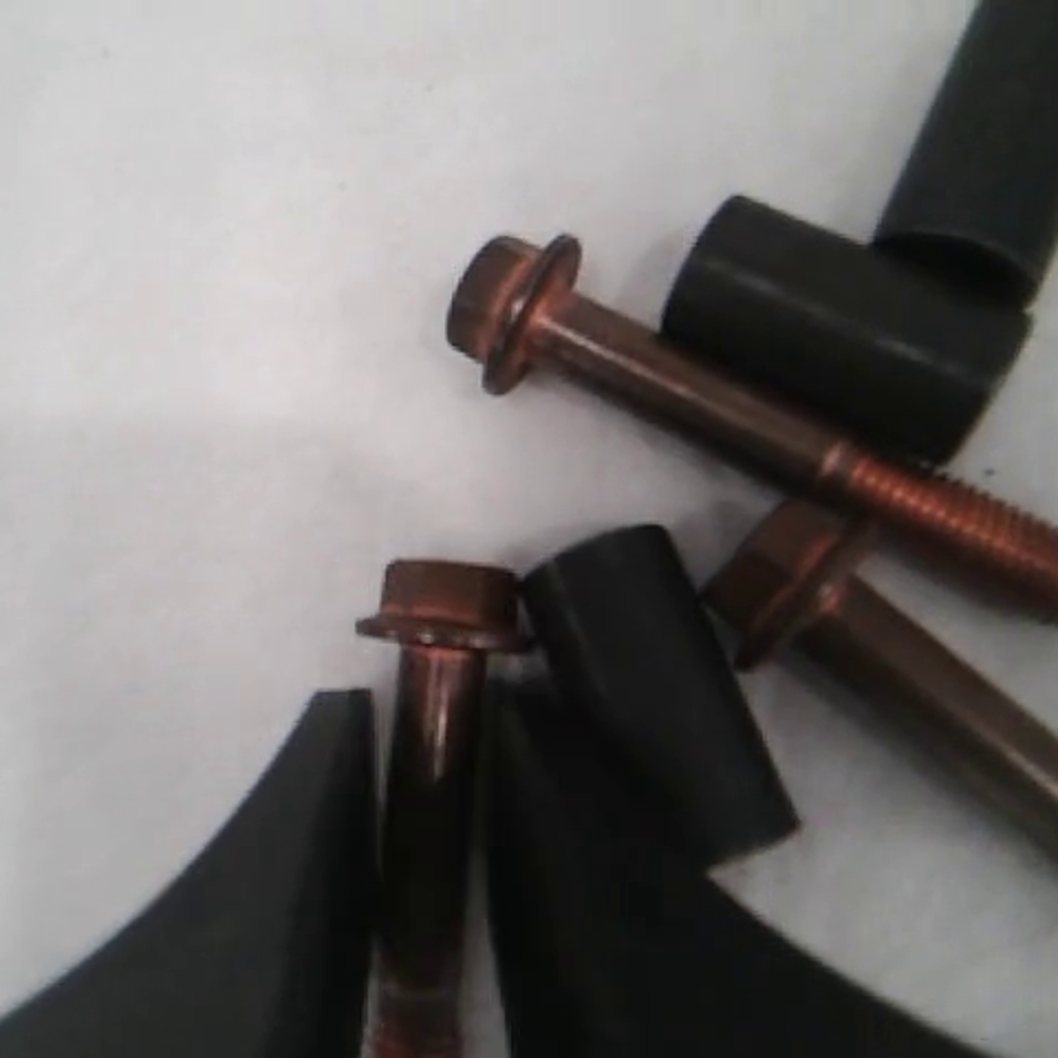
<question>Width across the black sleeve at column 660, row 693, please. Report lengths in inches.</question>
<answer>0.6</answer>
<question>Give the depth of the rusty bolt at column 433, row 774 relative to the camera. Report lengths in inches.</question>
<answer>4.2</answer>
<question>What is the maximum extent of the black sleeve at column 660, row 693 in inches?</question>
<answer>1.2</answer>
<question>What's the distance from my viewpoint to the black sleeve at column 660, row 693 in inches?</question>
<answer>4.0</answer>
